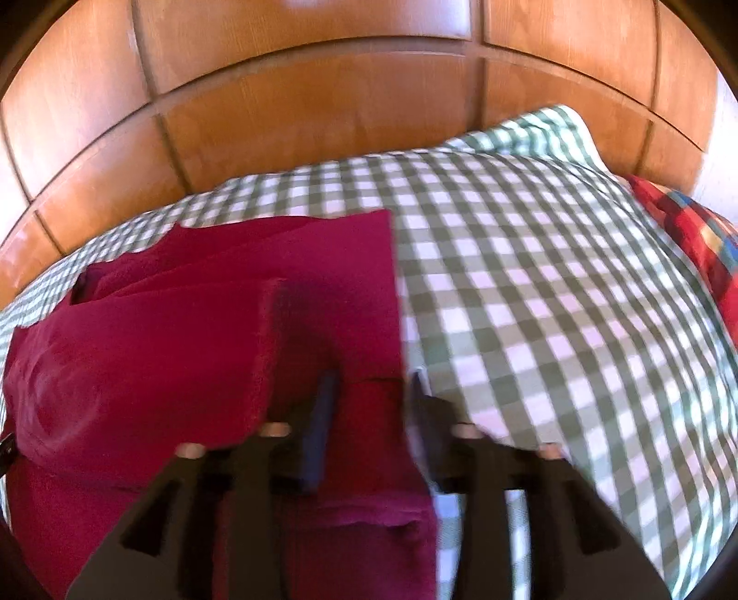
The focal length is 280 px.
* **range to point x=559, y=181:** 9 inches
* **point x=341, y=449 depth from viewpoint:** 4 inches
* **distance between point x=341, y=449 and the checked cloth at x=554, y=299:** 6 inches
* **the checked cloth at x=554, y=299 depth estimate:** 6 inches
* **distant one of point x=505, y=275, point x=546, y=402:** point x=505, y=275
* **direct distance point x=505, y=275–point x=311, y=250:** 5 inches
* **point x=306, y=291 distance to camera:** 6 inches
